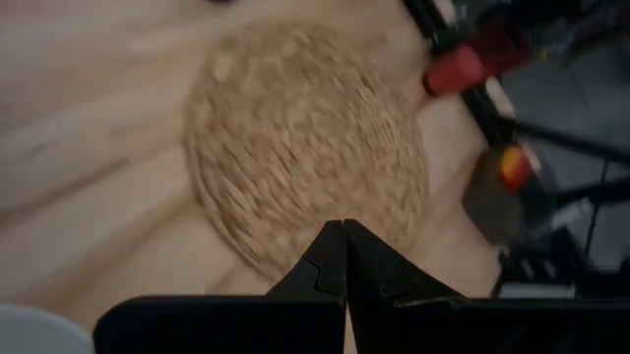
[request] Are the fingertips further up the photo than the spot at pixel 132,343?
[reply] Yes.
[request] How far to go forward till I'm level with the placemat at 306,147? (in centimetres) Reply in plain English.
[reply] Along the tool axis, the placemat at 306,147 sits beyond the tool tip by 29.3 centimetres.
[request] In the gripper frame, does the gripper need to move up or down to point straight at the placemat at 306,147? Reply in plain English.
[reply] To aim directly at the placemat at 306,147, the end effector must shift, in its own frame, down.
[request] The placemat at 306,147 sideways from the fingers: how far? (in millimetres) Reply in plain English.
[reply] The lateral offset of the placemat at 306,147 from the gripper fingertips is 24 millimetres to the left.
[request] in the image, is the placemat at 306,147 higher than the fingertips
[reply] Yes.
